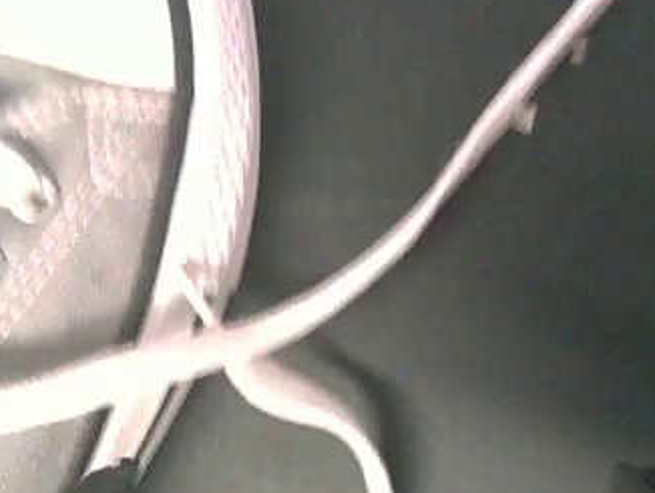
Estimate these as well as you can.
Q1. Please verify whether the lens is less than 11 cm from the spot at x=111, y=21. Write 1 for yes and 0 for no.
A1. 0

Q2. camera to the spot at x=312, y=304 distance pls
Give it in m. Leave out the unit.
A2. 0.166

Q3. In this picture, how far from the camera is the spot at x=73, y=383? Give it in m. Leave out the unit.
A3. 0.146

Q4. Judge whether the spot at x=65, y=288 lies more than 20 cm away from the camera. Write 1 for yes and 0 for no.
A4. 0

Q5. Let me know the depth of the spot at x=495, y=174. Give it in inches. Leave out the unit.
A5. 6.5

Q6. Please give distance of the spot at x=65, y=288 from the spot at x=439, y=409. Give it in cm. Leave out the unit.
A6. 8.0

